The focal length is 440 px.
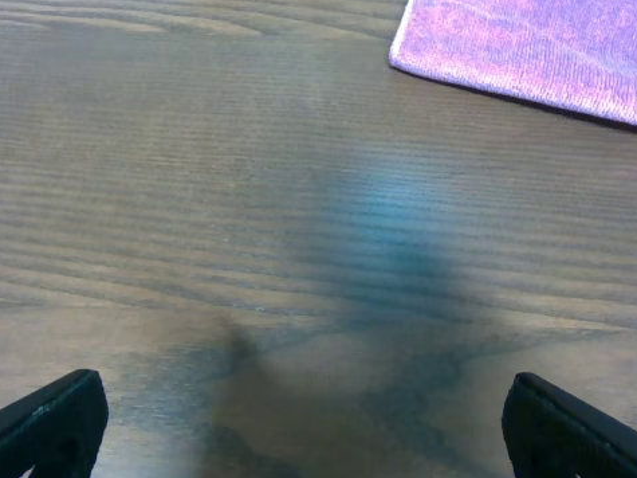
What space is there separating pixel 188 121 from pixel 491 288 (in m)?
0.176

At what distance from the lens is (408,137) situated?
0.235 meters

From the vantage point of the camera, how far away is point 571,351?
0.184 metres

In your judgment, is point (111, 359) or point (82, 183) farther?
point (82, 183)

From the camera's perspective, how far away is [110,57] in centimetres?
25.8

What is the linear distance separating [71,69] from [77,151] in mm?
65

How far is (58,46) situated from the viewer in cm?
26.2

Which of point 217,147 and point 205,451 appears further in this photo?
point 217,147

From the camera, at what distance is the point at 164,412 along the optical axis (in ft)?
0.547

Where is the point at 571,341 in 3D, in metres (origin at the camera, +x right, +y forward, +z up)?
(0.106, 0.186, -0.043)

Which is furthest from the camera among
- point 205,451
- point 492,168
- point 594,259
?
point 492,168

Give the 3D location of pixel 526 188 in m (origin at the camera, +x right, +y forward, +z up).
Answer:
(0.104, 0.221, 0.025)

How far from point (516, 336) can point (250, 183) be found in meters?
0.140

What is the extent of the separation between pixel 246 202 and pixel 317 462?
0.389 feet

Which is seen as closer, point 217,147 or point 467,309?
point 467,309

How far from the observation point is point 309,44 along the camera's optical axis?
0.267 meters

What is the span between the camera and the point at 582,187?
0.731 feet

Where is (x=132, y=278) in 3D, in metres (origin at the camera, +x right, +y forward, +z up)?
(-0.084, 0.192, -0.018)

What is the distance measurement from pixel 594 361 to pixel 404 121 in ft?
0.475

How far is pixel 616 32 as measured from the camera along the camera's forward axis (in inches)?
10.91

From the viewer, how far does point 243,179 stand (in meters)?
0.219

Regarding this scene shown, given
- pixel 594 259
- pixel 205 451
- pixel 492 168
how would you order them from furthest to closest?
1. pixel 492 168
2. pixel 594 259
3. pixel 205 451

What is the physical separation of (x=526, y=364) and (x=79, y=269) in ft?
0.648
